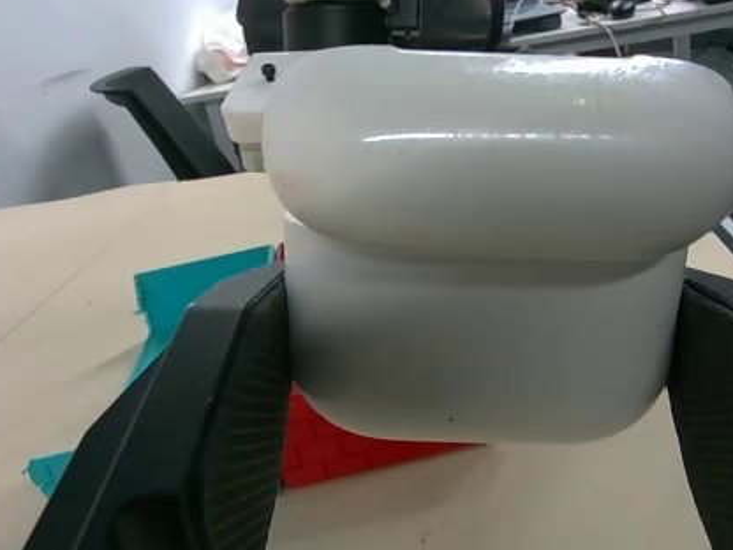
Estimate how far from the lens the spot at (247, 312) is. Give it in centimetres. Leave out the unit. 8.0
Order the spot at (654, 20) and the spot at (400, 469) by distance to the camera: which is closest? spot at (400, 469)
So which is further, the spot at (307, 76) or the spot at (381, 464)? spot at (381, 464)
